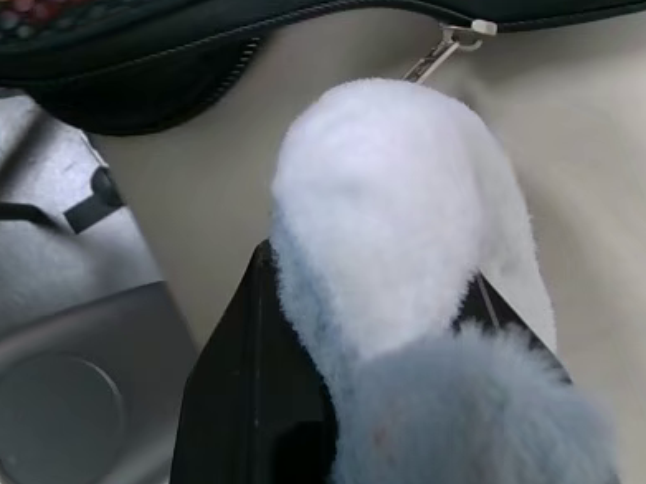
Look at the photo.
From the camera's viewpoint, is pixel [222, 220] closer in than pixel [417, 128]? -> no
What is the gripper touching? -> A fluffy white and grey-blue item
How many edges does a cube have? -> Twelve
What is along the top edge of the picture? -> It is a dark item with a zipper and a light-coloured zipper pull.
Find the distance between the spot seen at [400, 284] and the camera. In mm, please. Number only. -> 66
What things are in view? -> Fluffy item, black gripper jaws, dark zippered item, beige surface, grey plastic part
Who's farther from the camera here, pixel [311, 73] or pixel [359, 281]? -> pixel [311, 73]
